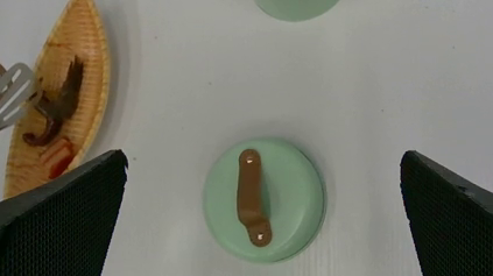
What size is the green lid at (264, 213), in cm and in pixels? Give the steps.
True size ~ 10.2 cm
Edges: (264, 139), (264, 262)
Size in the image = 262 - 139 = 123 px
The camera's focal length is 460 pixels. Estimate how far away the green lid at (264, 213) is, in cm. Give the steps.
Depth = focal length * true size / size in the image = 460 * 10.2 / 123 = 38.1 cm
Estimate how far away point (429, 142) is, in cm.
38.2
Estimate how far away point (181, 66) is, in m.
0.476
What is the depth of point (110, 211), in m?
0.137
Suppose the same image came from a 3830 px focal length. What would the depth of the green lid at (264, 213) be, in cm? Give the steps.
Depth = focal length * true size / size in the image = 3830 * 10.2 / 123 = 317.6 cm
